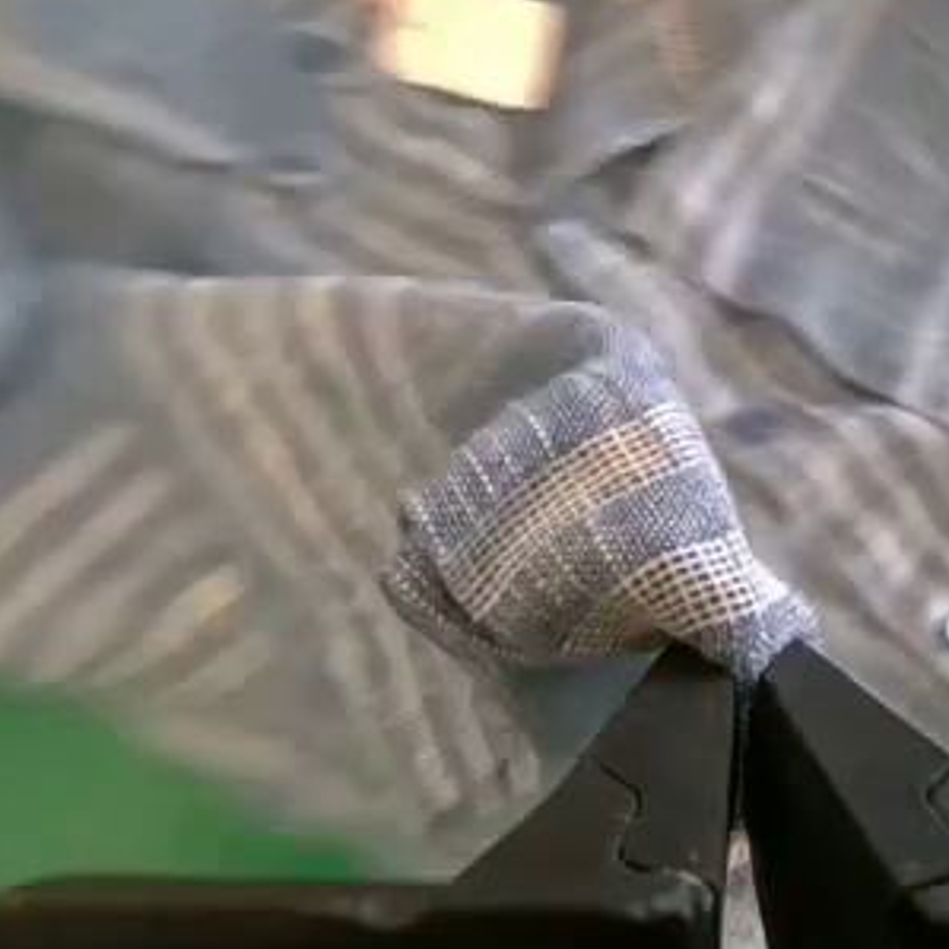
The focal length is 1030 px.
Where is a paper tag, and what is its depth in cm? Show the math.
Position in the image: (468, 46)
Opposite edges: (385, 21), (558, 62)
Apparent size = √((558 − 385)² + (62 − 21)²) = 178 px
Actual size ≈ 5.4 cm
Distance = focal length × actual size / apparent size = 1030 × 5.4 / 178 = 31.2 cm
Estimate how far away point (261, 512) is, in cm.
26.3
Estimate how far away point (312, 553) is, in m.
0.261
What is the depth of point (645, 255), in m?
0.315
